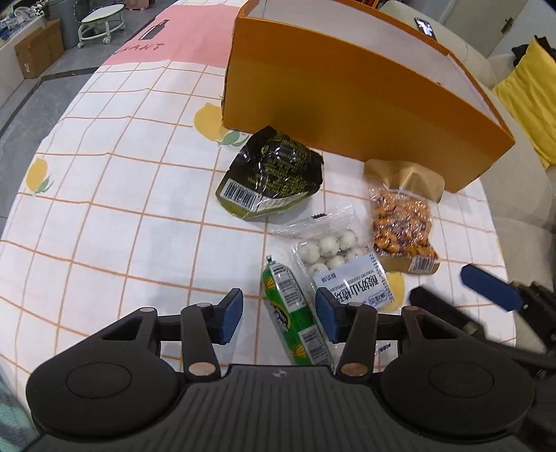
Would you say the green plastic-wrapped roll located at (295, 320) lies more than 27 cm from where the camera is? no
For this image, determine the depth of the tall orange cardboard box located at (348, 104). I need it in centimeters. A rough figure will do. 19 cm
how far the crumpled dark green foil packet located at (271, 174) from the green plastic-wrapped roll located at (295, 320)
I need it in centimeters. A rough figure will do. 10 cm
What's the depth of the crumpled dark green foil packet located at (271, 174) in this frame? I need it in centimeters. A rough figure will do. 19 cm
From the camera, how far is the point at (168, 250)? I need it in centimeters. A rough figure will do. 17 cm
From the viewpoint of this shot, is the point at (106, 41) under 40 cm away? no
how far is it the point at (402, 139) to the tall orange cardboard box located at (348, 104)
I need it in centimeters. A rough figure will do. 7 cm
